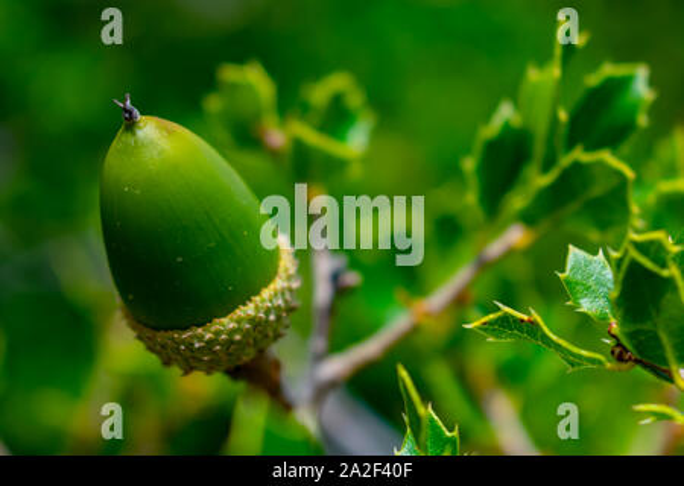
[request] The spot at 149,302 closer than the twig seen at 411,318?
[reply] yep
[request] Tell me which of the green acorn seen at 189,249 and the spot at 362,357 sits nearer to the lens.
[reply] the green acorn seen at 189,249
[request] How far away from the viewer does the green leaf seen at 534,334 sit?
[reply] 95mm
